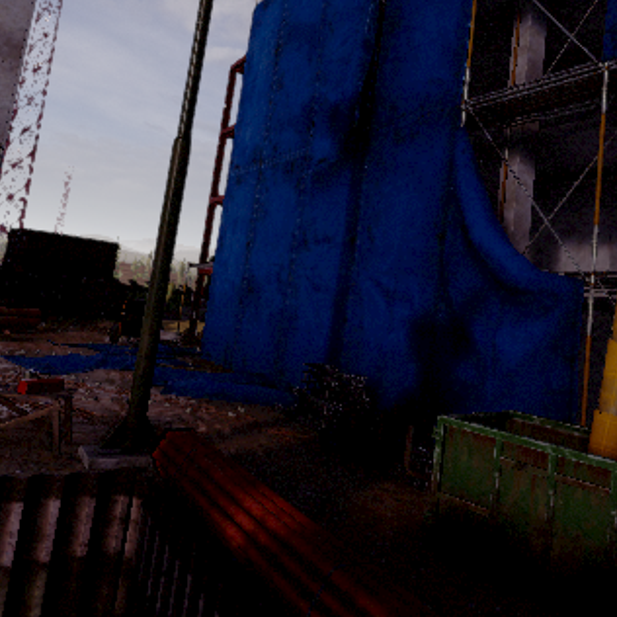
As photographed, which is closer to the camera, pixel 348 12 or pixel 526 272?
pixel 526 272

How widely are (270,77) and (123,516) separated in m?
18.8

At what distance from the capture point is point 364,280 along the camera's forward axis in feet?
56.0

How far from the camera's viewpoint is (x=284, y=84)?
23.6 meters

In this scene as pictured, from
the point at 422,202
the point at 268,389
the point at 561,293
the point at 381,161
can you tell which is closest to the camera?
the point at 561,293

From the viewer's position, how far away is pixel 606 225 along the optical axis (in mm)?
16803

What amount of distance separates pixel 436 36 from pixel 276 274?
1020 cm

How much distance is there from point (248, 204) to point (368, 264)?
9821mm

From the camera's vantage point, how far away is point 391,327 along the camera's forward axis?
15.7m

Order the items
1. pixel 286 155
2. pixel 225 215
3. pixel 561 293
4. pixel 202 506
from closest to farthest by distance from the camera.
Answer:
pixel 202 506 < pixel 561 293 < pixel 286 155 < pixel 225 215

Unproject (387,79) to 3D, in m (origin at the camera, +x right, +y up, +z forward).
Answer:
(2.25, 6.56, 16.92)

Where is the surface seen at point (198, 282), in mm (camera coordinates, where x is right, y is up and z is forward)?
(-5967, 1716, 36321)

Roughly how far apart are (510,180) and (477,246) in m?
3.50

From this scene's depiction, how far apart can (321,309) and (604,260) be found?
8365mm

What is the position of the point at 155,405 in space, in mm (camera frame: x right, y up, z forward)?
(-3723, -2272, 17007)

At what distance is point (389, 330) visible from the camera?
51.8 ft

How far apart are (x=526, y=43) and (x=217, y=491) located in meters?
12.5

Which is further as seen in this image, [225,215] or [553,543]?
[225,215]

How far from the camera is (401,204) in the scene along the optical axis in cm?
1579

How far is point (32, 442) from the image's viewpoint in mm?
12392

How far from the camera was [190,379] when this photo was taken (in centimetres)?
1996

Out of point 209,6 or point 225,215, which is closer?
point 209,6

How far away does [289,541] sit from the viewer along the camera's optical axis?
22.8 ft
